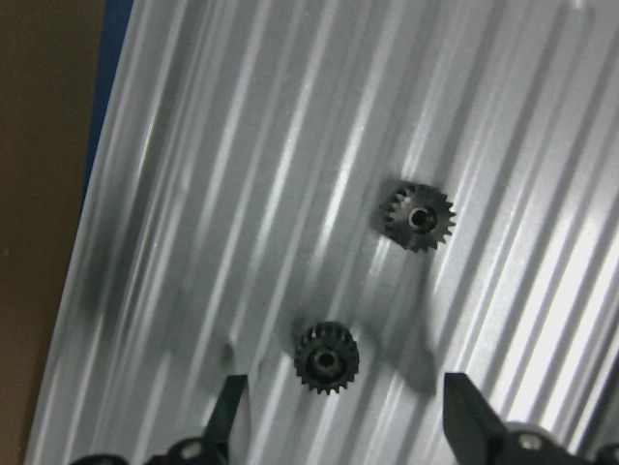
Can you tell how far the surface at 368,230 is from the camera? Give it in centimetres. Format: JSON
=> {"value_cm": 15.0}
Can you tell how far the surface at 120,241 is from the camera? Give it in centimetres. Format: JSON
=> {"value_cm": 14.8}
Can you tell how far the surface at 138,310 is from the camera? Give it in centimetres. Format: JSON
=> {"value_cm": 15.3}
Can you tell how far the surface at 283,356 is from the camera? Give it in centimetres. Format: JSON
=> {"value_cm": 15.6}
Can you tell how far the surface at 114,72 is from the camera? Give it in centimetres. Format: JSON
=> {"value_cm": 14.4}
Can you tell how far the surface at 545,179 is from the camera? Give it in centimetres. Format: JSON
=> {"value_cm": 14.8}
